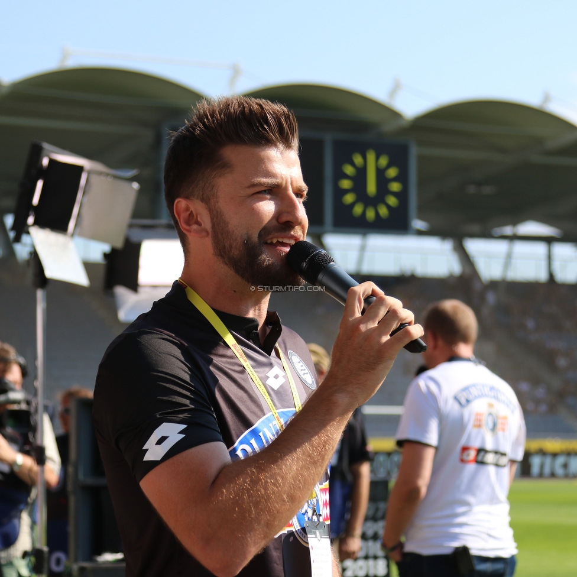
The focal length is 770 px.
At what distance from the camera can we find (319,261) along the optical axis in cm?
179

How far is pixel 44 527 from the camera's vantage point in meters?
4.31

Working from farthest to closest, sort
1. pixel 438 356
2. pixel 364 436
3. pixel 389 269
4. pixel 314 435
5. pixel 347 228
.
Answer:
pixel 389 269 → pixel 347 228 → pixel 364 436 → pixel 438 356 → pixel 314 435

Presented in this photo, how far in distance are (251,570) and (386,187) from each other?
1598 cm

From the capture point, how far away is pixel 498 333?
97.7 ft

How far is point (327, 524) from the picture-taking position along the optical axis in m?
1.87

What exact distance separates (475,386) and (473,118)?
17264mm

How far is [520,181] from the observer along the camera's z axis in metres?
25.5

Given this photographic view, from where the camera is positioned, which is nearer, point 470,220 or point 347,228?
point 347,228

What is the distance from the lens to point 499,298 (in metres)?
31.1

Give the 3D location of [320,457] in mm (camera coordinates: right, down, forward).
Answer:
(65, 340, 1548)

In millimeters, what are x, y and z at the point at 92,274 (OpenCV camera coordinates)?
(-6405, -454, 25203)

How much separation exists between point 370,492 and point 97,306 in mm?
21306

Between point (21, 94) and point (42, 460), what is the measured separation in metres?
15.1

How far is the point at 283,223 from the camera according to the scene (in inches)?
72.7

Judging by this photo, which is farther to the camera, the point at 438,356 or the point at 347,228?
the point at 347,228

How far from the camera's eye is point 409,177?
1766 centimetres

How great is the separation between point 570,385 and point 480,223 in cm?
726

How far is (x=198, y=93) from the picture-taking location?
56.5ft

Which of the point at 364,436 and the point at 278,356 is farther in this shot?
the point at 364,436

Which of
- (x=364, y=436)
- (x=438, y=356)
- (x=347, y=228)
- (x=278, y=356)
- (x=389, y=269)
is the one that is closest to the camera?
(x=278, y=356)

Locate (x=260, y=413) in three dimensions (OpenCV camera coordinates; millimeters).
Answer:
(-65, 289, 1783)

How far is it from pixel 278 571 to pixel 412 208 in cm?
1611
